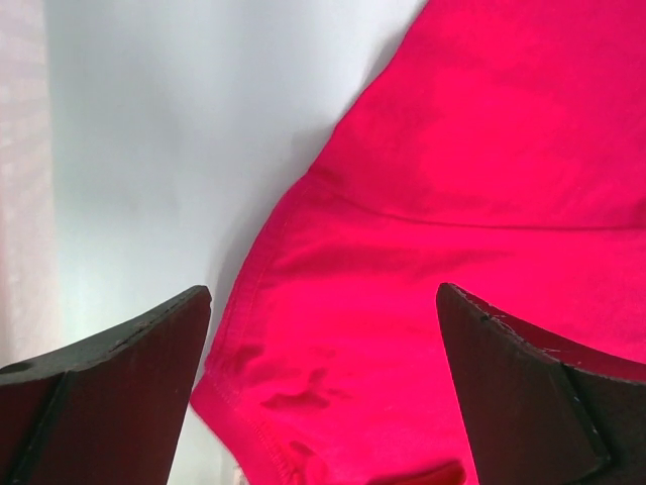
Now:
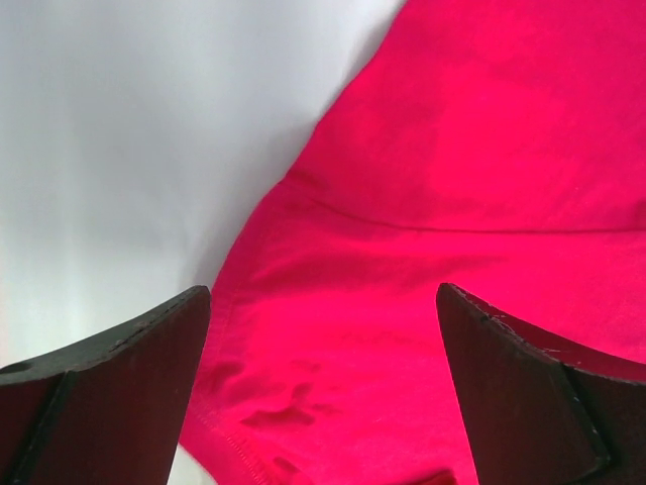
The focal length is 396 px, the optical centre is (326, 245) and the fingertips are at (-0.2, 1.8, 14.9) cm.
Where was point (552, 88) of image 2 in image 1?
[554, 94]
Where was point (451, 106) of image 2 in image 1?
[459, 109]
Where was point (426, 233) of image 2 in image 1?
[436, 227]
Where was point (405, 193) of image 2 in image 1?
[416, 189]
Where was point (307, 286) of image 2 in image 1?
[325, 274]
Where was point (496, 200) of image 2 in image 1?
[501, 198]
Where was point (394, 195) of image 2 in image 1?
[405, 191]
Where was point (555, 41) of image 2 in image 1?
[557, 51]
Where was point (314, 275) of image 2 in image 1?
[332, 264]
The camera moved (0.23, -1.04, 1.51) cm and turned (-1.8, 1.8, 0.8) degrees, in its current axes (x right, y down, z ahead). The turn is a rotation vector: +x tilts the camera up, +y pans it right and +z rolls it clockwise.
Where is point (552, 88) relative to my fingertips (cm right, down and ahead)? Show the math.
Same point in image 1: (554, 94)
Lens distortion: small, but the parallax is too slight for a reliable depth
Depth ≈ 16.9 cm
Right of the camera ≈ 9.8 cm
Down from the camera ≈ -6.8 cm
Offset = (right, down, depth) - fingertips = (9.8, -6.8, 16.9) - (-0.2, 1.8, 14.9) = (10.0, -8.6, 2.0) cm
Would closing now pinch that exact spot? no
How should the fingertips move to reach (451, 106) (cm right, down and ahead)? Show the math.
Same point in image 1: (459, 109)
Lens distortion: small, but the parallax is too slight for a reliable depth
Depth ≈ 16.6 cm
Right of the camera = (x - centre x) × depth / focal length = (451 - 326) × 16.6 / 396 = 5.2 cm
Down from the camera = (y - centre y) × depth / focal length = (106 - 245) × 16.6 / 396 = -5.8 cm
Offset = (right, down, depth) - fingertips = (5.2, -5.8, 16.6) - (-0.2, 1.8, 14.9) = (5.4, -7.6, 1.7) cm
Would closing now pinch that exact spot? no
